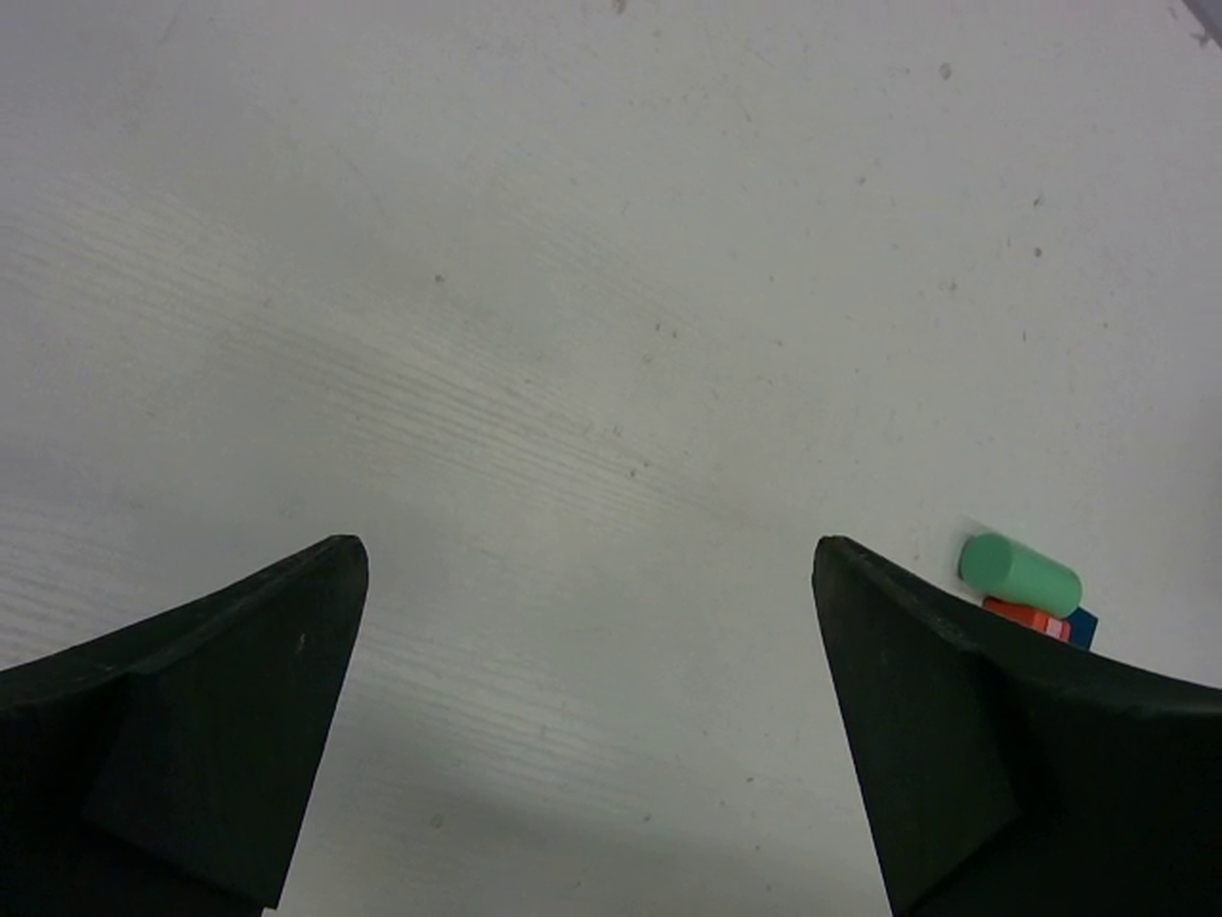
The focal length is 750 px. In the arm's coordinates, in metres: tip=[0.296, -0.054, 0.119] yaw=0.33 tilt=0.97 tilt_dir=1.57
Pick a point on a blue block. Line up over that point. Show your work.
Blue block: pixel (1083, 621)
Where the gripper would land: (442, 551)
Error right in the image ≈ 0.350 m
Error up in the image ≈ -0.047 m
Image right, in the arm's axes = (cos(yaw), sin(yaw)) = (cos(0.33), sin(0.33)) = (0.946, 0.324)
Image up, in the arm's axes = (-sin(yaw), cos(yaw)) = (-0.324, 0.946)
Move = error right × image right + error up × image up = 0.350 × (0.946, 0.324) + (-0.047) × (-0.324, 0.946) = (0.346, 0.069) m
Target = tip + move = (0.296, -0.054) + (0.346, 0.069) = (0.642, 0.015) m
Length of the move = √(0.346² + 0.069²) = 0.353 m
Lined up before the move (within 0.02 m)? 0.353 ≥ 0.02, so no
